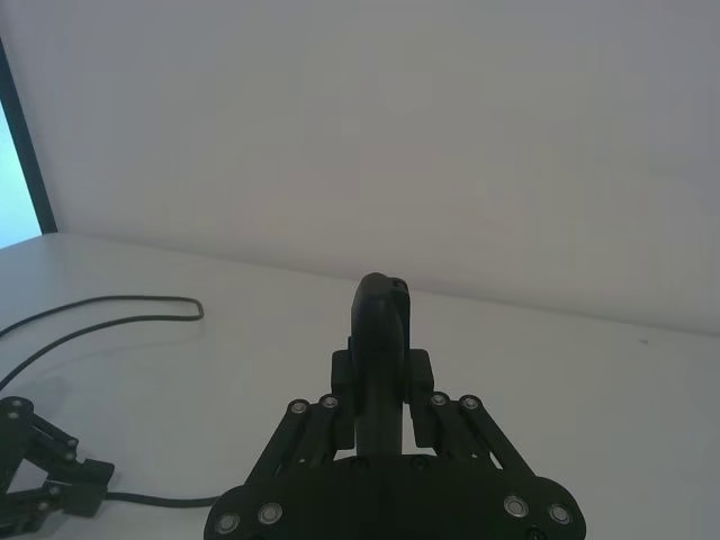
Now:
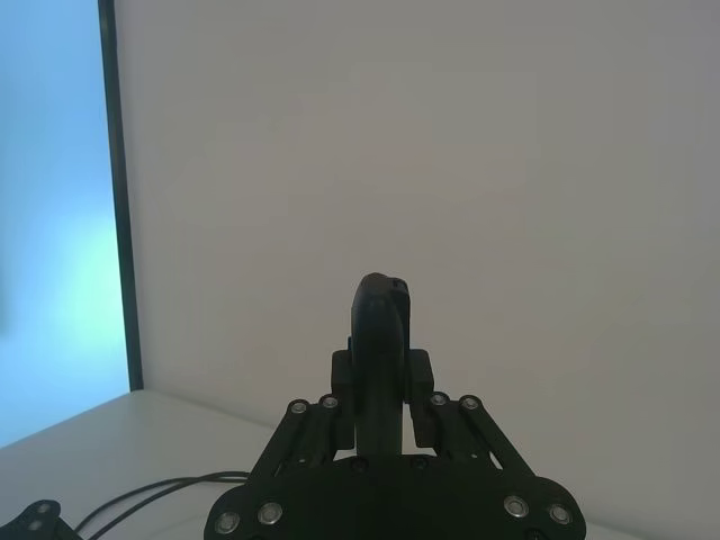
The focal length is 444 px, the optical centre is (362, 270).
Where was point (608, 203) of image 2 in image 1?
out of view
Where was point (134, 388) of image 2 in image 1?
[46, 231]
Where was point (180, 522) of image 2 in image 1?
[107, 334]
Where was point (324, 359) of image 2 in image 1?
[253, 175]
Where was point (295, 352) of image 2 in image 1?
[220, 171]
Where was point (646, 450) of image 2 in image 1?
[578, 234]
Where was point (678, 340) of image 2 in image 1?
[621, 112]
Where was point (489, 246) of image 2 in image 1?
[428, 18]
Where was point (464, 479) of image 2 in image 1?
on the gripper
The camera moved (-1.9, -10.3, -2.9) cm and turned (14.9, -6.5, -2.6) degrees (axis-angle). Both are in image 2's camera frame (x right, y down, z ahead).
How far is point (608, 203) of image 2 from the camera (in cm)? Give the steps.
Same point in image 1: out of view, so can't triangulate
Estimated depth ≈ 45.8 cm
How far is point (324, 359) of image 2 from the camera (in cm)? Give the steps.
Same point in image 1: (253, 175)
Lens distortion: small
Corrected for the turn = (253, 175) rotated by (-14.9, 6.5, 2.6) degrees = (309, 289)
Disparity in y = 289 - 359 = -70 px
Pixels from centre = 289 - 270 = 19 px
Depth = (focal length · move down - pixels from centre · move ahead) / disparity = (444 · (-10.3) - 19 · (-2.9)) / (-70) = (-4573.2 - (-55.1)) / (-70) = -4518.1 / (-70) = 64.5 cm
